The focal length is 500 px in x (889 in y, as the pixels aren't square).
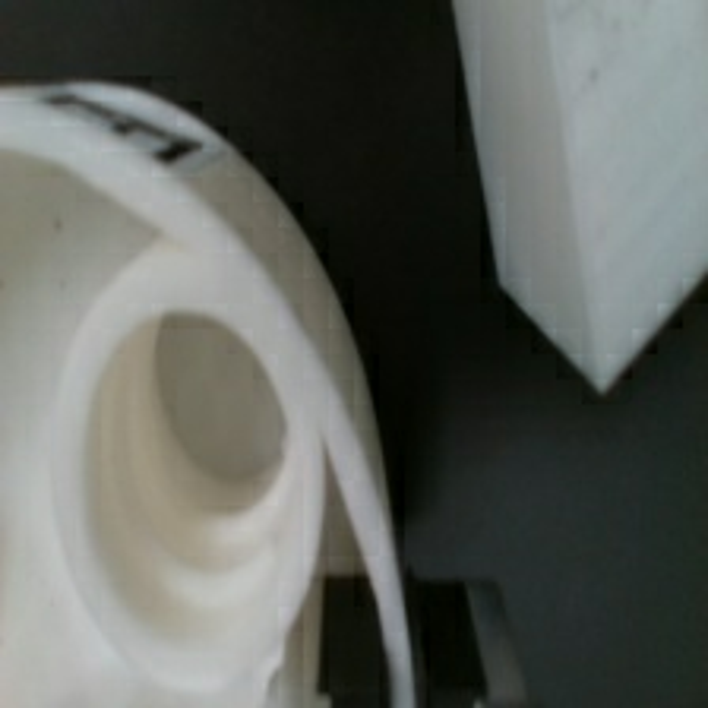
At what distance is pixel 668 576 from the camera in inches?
4.07

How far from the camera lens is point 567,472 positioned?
0.10m

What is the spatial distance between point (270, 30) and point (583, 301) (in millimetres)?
54

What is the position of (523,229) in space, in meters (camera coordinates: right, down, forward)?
(0.024, -0.010, 0.073)

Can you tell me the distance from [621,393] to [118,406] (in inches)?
3.49

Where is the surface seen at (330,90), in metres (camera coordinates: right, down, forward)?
(-0.005, -0.025, 0.084)

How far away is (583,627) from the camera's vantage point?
0.10 meters

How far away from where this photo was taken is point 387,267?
0.09 metres

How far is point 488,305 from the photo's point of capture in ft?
0.30

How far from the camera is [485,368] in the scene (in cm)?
9.4

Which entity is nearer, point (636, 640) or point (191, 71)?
point (191, 71)

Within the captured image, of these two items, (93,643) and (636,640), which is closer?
(93,643)

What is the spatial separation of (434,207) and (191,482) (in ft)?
0.16

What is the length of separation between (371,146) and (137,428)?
0.04 meters

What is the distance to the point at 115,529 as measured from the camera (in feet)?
0.23

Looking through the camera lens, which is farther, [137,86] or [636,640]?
[636,640]

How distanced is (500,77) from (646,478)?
60mm

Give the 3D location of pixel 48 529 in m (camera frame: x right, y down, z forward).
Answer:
(-0.049, 0.016, 0.079)

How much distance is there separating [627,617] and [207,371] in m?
0.09

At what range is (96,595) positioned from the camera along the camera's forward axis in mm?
70

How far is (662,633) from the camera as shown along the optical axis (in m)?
0.10
